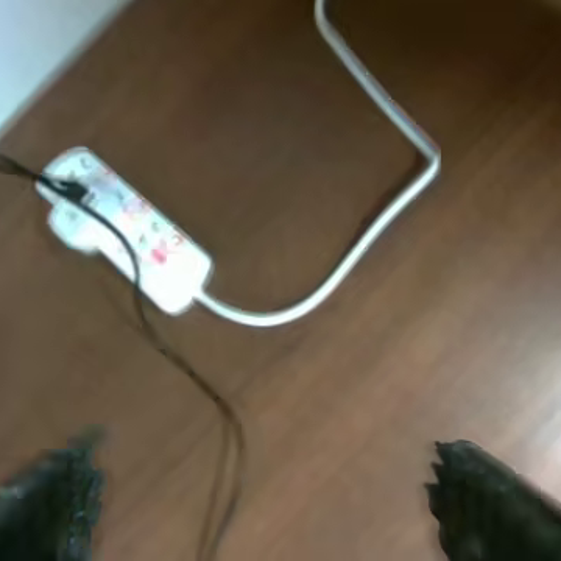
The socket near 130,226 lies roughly 43.0 cm from the fingertips.
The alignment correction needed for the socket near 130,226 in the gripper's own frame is 13.2 cm to the left and 8.7 cm down.
